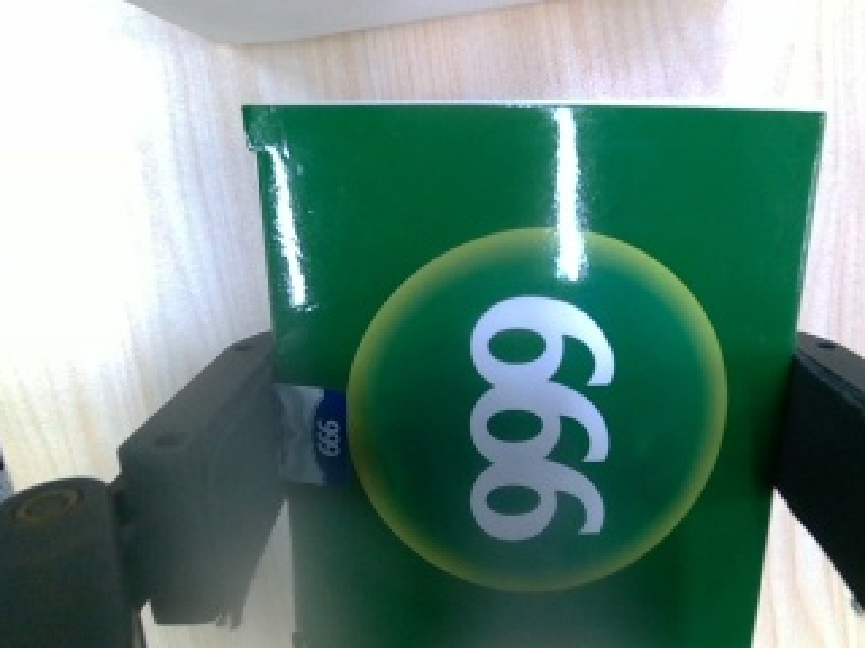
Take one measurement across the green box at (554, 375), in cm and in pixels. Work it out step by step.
Real size ~ 7.4 cm
Edges: (277, 375), (785, 375)
Size in the image = 785 - 277 = 508 px
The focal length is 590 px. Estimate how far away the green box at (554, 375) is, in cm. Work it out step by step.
Depth = focal length * real size / size in the image = 590 * 7.4 / 508 = 8.6 cm
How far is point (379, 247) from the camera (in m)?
0.08
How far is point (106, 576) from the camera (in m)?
0.05
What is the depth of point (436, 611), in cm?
9.1
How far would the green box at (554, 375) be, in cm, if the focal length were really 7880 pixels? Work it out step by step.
Depth = focal length * real size / size in the image = 7880 * 7.4 / 508 = 114.8 cm
